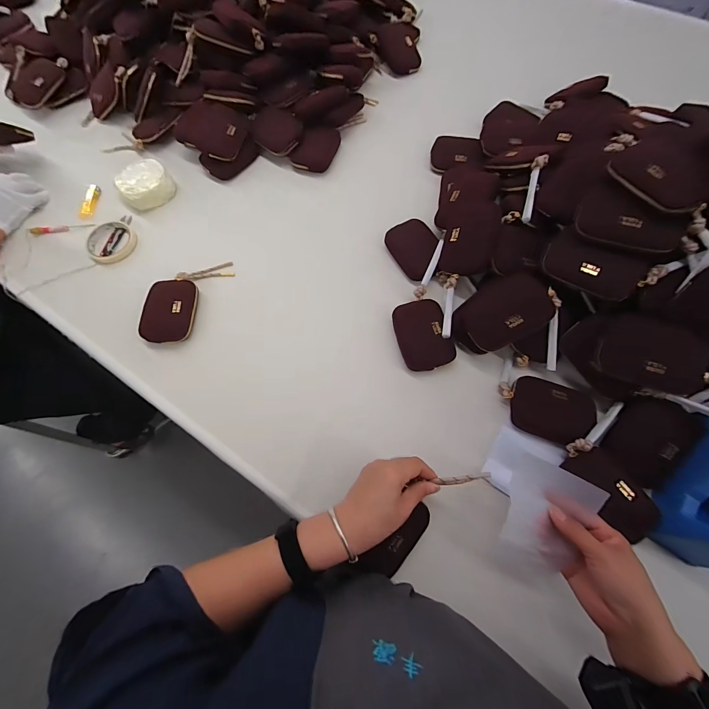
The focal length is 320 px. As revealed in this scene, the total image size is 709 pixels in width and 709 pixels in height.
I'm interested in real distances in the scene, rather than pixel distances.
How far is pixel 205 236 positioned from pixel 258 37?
0.431m

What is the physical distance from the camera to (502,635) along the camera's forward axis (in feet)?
1.203

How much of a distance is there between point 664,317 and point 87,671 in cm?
68.2

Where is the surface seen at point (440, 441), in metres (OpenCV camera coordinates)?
(0.129, 0.131, 0.486)

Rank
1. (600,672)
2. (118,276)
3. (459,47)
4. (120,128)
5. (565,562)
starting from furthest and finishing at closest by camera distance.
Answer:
(459,47) → (120,128) → (118,276) → (565,562) → (600,672)

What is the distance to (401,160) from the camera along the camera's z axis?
65.8 centimetres

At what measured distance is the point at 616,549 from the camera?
1.096 ft

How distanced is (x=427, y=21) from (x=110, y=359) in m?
1.196

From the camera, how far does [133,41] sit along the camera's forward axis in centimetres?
72.5

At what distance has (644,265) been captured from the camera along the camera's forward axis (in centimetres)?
42.0

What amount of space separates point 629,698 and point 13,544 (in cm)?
250.7

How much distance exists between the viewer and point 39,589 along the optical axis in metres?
1.652

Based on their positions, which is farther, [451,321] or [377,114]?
[377,114]

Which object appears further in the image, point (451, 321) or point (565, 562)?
point (451, 321)

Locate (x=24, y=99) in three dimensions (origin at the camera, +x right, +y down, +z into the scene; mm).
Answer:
(-791, -611, 773)

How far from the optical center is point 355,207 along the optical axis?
2.054 feet

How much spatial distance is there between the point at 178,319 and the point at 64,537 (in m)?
2.042

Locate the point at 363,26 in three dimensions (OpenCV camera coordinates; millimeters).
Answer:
(21, -774, 761)

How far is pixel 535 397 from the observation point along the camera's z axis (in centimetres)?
46.7

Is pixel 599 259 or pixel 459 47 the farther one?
pixel 459 47

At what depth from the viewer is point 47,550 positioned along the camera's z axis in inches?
67.17

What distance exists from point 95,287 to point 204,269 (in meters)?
0.204

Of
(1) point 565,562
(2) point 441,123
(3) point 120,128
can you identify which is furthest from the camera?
(3) point 120,128
